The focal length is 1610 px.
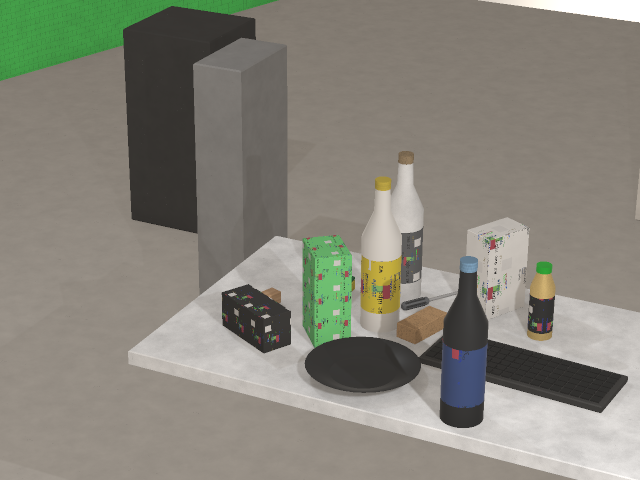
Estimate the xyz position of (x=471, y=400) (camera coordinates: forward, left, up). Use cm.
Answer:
(273.6, -25.8, -27.3)

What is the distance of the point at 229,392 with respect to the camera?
418.6 centimetres

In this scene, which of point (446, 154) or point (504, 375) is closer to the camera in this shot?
point (504, 375)

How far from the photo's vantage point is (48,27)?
6.57 m

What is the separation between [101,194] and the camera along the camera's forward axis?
17.696 feet

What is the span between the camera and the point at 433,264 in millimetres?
4908

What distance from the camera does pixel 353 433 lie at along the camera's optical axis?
13.136ft

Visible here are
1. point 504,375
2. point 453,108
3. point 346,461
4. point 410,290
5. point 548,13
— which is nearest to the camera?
point 504,375

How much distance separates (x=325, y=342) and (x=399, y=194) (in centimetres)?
33.3

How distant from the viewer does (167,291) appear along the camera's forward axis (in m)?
4.73

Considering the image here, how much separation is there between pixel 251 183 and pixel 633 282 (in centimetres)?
121.0

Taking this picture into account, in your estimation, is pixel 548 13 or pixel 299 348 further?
pixel 548 13

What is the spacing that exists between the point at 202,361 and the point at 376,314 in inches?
13.69

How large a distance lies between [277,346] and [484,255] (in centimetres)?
43.4

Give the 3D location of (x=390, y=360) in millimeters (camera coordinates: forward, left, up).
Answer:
(2962, -130, -222)

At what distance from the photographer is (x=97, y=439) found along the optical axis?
156.31 inches

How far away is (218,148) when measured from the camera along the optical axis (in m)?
4.41

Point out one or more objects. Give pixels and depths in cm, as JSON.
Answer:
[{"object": "box", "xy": [421, 325], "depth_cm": 303.5}]
